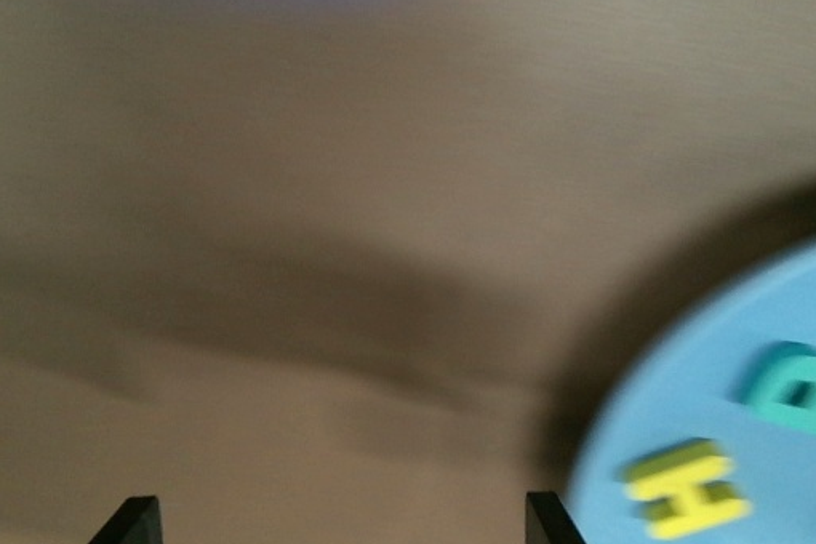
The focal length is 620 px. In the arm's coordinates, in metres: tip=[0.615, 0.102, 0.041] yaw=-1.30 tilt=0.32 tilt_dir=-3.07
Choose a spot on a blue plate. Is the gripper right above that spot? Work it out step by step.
Blue plate: at (736, 466)
Where the gripper would land: (360, 403)
Error right in the picture ≈ 0.124 m
Error up in the picture ≈ -0.020 m
Picture right, in the arm's axes = (cos(yaw), sin(yaw)) = (cos(-1.30), sin(-1.30)) = (0.267, -0.964)
Picture up, in the arm's axes = (-sin(yaw), cos(yaw)) = (0.964, 0.267)
Move = error right × picture right + error up × picture up = 0.124 × (0.267, -0.964) + (-0.020) × (0.964, 0.267) = (0.014, -0.125) m
New position = tip + move = (0.615, 0.102) + (0.014, -0.125) = (0.629, -0.023) m
Length of the move = √(0.014² + (-0.125)²) = 0.126 m
Lined up (within 0.02 m)? 0.126 ≥ 0.02, so no
